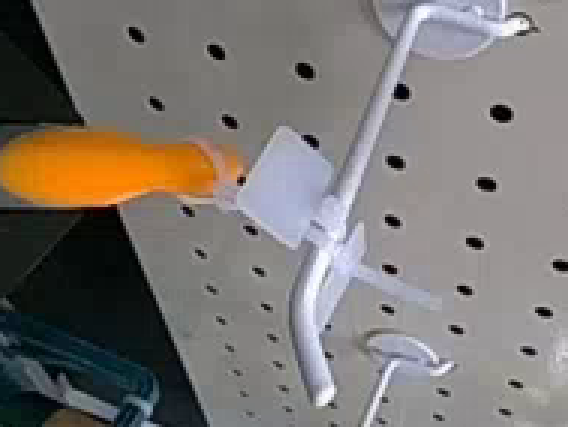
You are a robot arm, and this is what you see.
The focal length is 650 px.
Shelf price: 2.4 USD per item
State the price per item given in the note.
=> The price is 2.4 USD per item.
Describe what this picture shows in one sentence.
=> White hooks stick out from a pale board full of holes, with an orange handle-shaped object beside the nearer hook and white plastic tags around it.
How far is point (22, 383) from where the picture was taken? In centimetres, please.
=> Estimated at 52.9 centimeters.
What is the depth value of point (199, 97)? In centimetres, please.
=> About 21.9 centimeters.
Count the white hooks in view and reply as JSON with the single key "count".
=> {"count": 2}
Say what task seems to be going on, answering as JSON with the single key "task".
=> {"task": "hanging an orange-handled item on a pegboard hook or taking it off"}
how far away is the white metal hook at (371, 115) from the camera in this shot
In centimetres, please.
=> Roughly 13.0 centimeters from the viewpoint.
